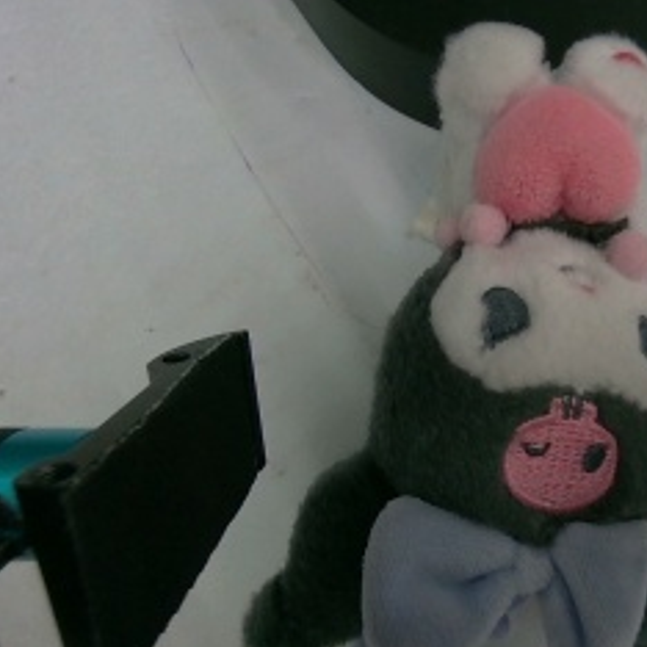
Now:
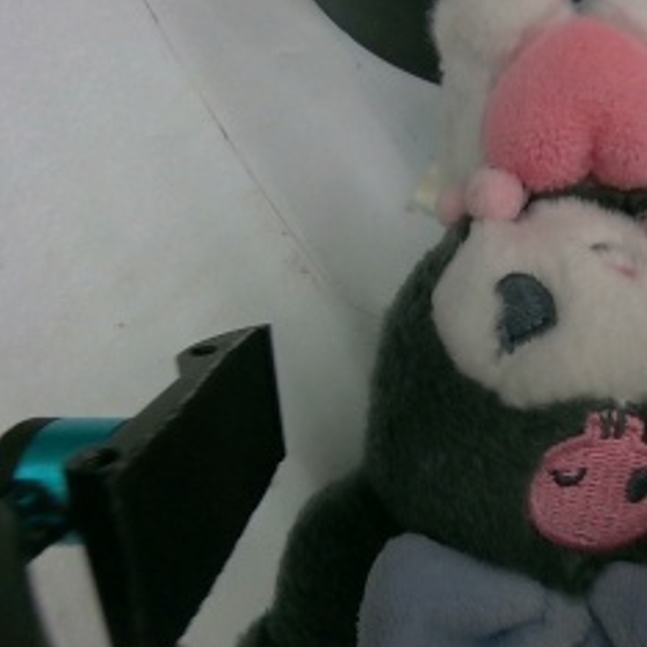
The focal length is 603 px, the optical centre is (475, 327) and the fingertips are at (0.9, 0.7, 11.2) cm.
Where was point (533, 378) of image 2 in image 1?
[510, 369]
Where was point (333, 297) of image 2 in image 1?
[339, 310]
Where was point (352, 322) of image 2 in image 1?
[356, 331]
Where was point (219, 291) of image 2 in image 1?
[239, 302]
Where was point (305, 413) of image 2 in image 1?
[312, 408]
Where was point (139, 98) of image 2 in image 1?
[174, 131]
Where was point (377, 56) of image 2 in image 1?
[385, 103]
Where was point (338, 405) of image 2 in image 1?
[342, 401]
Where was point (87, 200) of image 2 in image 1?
[124, 219]
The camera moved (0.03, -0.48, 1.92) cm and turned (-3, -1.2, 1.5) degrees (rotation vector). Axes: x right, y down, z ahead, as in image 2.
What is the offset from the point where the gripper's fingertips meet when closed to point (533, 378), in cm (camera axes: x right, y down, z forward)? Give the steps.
Match in image 1: (510, 369)
Lens distortion: small
Corrected for the turn = (510, 369) rotated by (3, 1.2, -1.5) degrees = (523, 336)
Shift in y = 336 - 378 = -42 px
Pixels from centre = 336 - 327 = 9 px
Depth = (focal length * move down - pixels from centre * move ahead) / shift = (603 * (-0.48) - 9 * 1.92) / (-42) = (-289.44 - 17.28) / (-42) = -306.72 / (-42) = 7.3 cm
Right of the camera = (x - centre x) * depth / focal length = (533 - 475) * 7.3 / 603 = 0.7 cm
Down from the camera = (y - centre y) * depth / focal length = (378 - 327) * 7.3 / 603 = 0.6 cm
From the fingertips = (right, down, depth) - fingertips = (0.7, 0.6, 7.3) - (0.9, 0.7, 11.2) = (-0.2, -0.1, -3.9) cm
Is that point where the fingertips would close? maybe
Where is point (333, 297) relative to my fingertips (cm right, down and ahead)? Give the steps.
Match in image 1: (339, 310)
Lens distortion: small
Corrected for the turn = (339, 310) rotated by (3, 1.2, -1.5) degrees = (351, 282)
Shift in x = 351 - 333 = 18 px
Pixels from centre = 351 - 475 = -124 px
Depth = (focal length * move right - pixels from centre * move ahead) / shift = (603 * 0.03 - (-124) * 1.92) / 18 = (18.09 - (-238.08)) / 18 = 256.17 / 18 = 14.2 cm
Right of the camera = (x - centre x) * depth / focal length = (333 - 475) * 14.2 / 603 = -3.3 cm
Down from the camera = (y - centre y) * depth / focal length = (297 - 327) * 14.2 / 603 = -0.7 cm
From the fingertips = (right, down, depth) - fingertips = (-3.3, -0.7, 14.2) - (0.9, 0.7, 11.2) = (-4.2, -1.4, 3.0) cm
Is that point where the fingertips would close? no
